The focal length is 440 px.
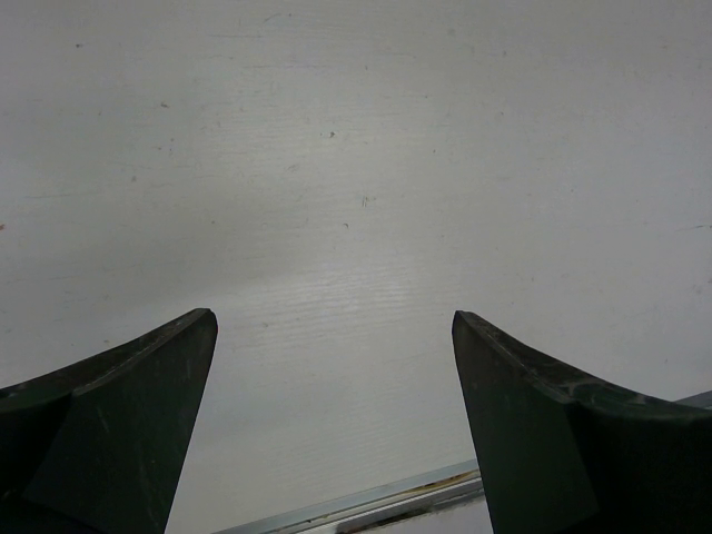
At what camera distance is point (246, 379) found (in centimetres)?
27.0

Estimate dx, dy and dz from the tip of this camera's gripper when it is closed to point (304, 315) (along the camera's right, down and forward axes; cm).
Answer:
(-2.2, 1.1, 12.6)

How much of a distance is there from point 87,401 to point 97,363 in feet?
0.060

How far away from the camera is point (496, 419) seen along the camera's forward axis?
0.106 m

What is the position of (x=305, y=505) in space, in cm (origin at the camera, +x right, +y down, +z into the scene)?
(-2.9, 16.0, 29.6)

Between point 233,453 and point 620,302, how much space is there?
31.7 cm

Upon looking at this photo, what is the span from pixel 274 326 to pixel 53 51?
7.28 inches

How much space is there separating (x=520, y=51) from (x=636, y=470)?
305 mm

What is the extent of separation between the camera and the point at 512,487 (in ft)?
0.318

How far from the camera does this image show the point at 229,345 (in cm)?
26.4

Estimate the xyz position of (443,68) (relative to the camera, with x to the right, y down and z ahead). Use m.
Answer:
(0.061, -0.130, 0.278)

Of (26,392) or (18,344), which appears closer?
(26,392)

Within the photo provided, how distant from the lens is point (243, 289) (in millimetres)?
262

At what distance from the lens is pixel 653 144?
1.109 ft

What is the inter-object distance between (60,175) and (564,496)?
0.841ft

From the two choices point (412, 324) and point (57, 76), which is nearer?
point (57, 76)

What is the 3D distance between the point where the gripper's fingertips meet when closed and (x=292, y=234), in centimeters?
12.6

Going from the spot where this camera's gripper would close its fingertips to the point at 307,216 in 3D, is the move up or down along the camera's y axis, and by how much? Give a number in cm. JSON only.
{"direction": "up", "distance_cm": 5.0}

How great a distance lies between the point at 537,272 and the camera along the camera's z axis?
32.3 centimetres

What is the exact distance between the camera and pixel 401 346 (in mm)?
299

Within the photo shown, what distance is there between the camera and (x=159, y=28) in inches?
9.01

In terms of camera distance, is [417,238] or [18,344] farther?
[417,238]

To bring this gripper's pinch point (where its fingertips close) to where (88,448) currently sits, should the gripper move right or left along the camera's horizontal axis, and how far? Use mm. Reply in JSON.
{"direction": "left", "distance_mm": 42}

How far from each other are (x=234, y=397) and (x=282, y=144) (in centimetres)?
15.7

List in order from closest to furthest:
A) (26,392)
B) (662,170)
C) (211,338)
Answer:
(26,392) < (211,338) < (662,170)

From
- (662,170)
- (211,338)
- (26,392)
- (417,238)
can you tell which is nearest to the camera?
(26,392)

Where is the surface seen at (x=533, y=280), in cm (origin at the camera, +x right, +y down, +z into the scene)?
(13.8, 0.7, 32.3)
